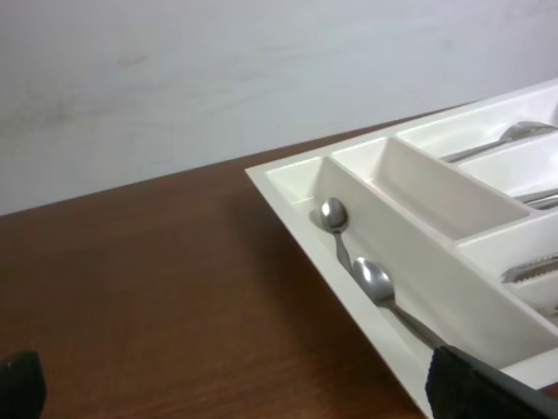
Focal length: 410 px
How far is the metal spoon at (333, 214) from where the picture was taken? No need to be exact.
It's 42 cm away.

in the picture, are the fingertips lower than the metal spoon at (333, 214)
Yes.

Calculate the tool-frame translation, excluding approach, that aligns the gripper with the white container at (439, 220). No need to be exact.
The gripper should go 20 cm right and 10 cm down.

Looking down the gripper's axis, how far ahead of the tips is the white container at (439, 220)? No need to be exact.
Around 29 cm to go.

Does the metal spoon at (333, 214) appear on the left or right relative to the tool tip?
Easy: right.

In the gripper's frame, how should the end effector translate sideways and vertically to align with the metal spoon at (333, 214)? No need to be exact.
To line the gripper up with the metal spoon at (333, 214) in its own frame, it should move 10 cm right and 10 cm down.

